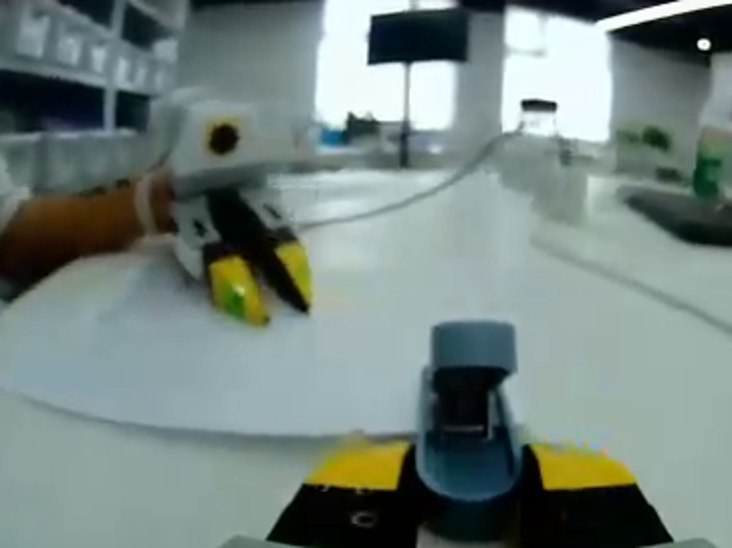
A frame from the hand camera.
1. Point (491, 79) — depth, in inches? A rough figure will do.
around 163 inches
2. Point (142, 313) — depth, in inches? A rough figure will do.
around 10 inches
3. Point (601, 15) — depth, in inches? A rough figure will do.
around 153 inches
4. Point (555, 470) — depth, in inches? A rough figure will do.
around 3 inches
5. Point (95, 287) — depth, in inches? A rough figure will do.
around 12 inches
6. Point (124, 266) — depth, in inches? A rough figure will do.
around 14 inches
